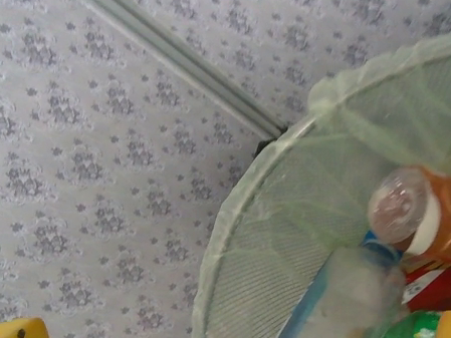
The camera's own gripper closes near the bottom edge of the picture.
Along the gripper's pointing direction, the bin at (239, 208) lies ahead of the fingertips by 16.3 cm.
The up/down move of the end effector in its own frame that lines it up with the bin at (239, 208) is 5.4 cm down.
